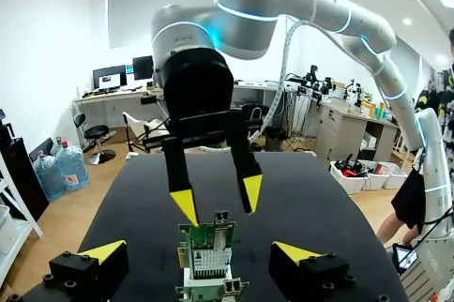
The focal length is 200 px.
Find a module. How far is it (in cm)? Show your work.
Position in the image: (205, 251)
Edges: (180, 245), (232, 245)
Apparent size = 232 − 180 = 52 px
Real size ≈ 6.5 cm
Depth = focal length × real size ÷ apparent size = 200 × 6.5 ÷ 52 = 25.0 cm
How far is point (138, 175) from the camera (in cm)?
56.8
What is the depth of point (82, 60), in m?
2.181
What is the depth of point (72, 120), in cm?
223.4
